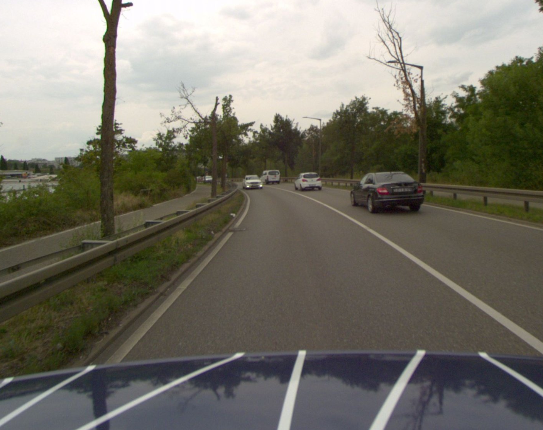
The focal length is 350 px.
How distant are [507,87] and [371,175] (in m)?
29.1

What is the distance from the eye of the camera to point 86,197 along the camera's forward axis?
1235 centimetres

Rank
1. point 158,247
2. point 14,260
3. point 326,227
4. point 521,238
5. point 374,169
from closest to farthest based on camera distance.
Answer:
point 158,247
point 14,260
point 521,238
point 326,227
point 374,169

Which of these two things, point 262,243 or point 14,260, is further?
point 262,243

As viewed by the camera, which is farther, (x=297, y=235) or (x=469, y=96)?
(x=469, y=96)

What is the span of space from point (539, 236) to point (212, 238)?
26.4 feet

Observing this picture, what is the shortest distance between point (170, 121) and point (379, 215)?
37.9 feet

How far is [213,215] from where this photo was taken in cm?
1100

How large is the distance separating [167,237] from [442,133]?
121 ft

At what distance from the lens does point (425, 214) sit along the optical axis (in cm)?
1002

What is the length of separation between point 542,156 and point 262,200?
589 inches

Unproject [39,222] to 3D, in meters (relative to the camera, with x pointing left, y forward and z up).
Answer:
(5.89, 9.76, -0.14)

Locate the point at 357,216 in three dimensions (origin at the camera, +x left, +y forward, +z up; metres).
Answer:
(-3.63, 14.29, -0.05)

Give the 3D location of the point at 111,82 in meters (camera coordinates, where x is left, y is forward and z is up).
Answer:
(2.50, 5.64, 2.11)

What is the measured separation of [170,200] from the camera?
2103 cm

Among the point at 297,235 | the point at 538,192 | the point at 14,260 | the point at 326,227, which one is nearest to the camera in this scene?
the point at 14,260

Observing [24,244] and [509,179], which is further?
[509,179]

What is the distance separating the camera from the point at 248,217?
1406cm

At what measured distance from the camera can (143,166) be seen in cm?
2356

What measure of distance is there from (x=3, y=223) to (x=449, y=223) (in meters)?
12.1

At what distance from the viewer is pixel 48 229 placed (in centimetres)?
957

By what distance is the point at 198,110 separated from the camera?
17.8m

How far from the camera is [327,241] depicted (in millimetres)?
9622
